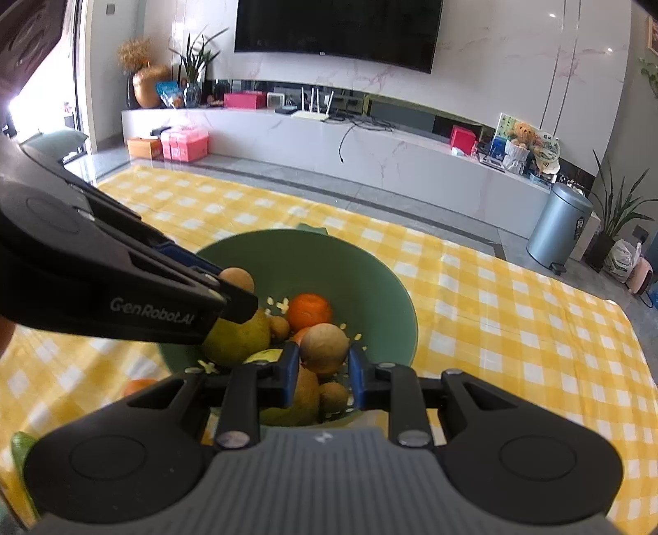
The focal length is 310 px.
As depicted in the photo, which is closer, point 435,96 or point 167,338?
point 167,338

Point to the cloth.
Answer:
(493, 321)

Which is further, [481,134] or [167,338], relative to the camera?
[481,134]

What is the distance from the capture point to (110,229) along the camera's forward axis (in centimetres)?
8.9

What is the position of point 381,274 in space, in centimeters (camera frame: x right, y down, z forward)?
(5.1, -0.2, 27.0)

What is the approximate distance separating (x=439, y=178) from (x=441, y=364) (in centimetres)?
141.6

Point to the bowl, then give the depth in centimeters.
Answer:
(312, 251), 30.0 centimeters

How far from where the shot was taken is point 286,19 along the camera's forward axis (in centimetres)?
130.8

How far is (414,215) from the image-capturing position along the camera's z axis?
4.764 feet

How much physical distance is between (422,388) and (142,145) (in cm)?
227.7

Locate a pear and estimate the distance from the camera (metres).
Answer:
(238, 340), 0.227 metres

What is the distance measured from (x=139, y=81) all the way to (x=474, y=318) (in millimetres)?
2473

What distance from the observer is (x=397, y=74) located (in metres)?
1.426

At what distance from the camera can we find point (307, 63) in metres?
1.533

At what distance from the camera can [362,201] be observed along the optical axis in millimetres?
1493

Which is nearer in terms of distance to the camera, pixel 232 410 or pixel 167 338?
pixel 232 410

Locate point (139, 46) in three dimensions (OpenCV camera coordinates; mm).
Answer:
(-1408, -1751, 1515)

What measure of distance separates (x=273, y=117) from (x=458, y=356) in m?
1.671

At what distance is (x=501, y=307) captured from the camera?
1.206 ft

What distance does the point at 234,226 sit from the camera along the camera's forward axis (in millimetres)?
439
